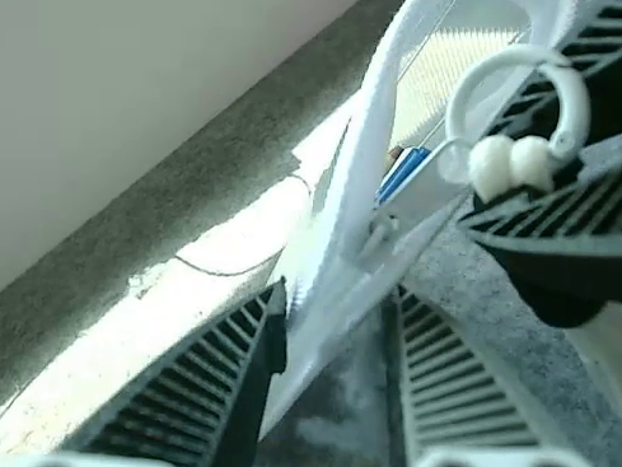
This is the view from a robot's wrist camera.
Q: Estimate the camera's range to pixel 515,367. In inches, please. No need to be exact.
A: 10
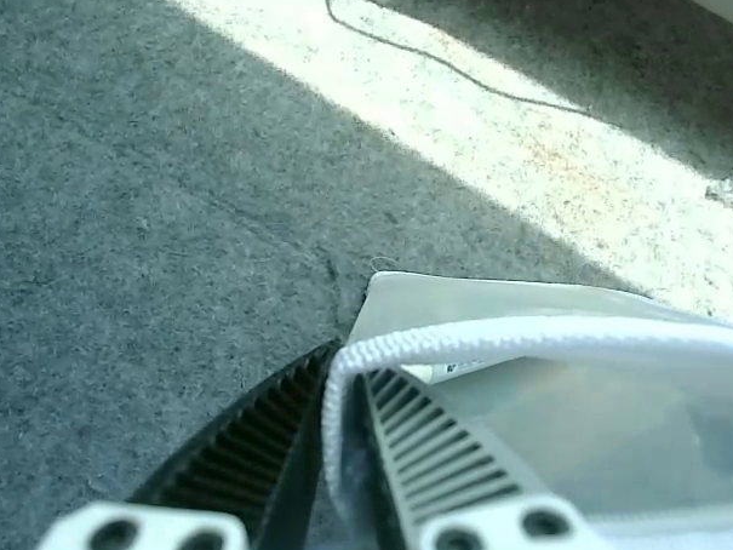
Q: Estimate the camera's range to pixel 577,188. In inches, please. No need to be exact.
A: 13
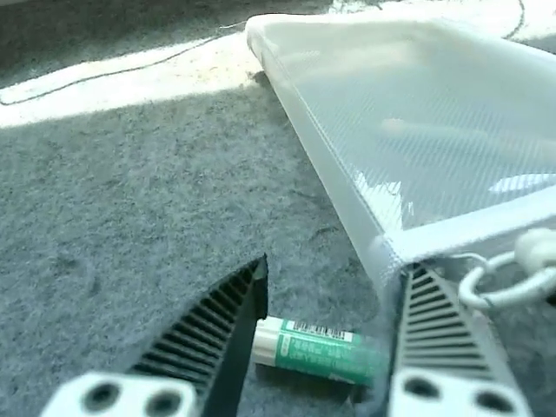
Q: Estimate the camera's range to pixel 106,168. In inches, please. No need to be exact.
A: 10
